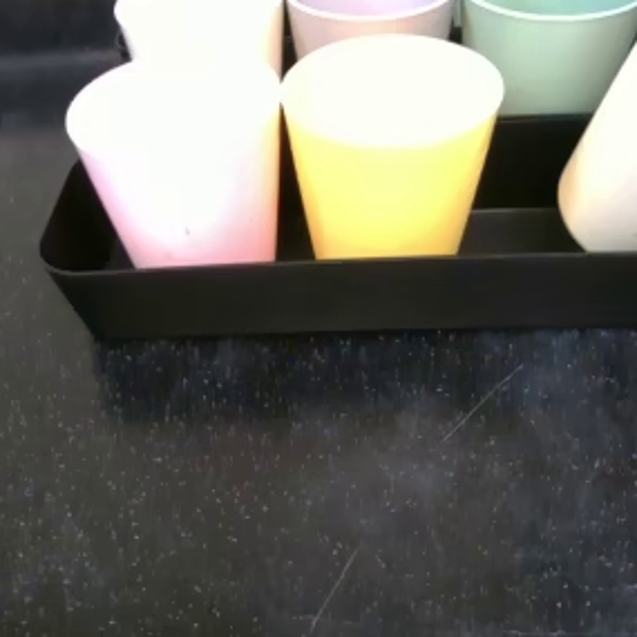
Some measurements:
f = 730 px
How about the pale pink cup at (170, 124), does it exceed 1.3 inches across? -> yes
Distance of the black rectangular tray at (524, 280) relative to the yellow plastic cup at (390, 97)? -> 3.5 inches
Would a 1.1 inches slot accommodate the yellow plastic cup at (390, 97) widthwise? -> no
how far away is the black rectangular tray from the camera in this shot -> 10.1 inches
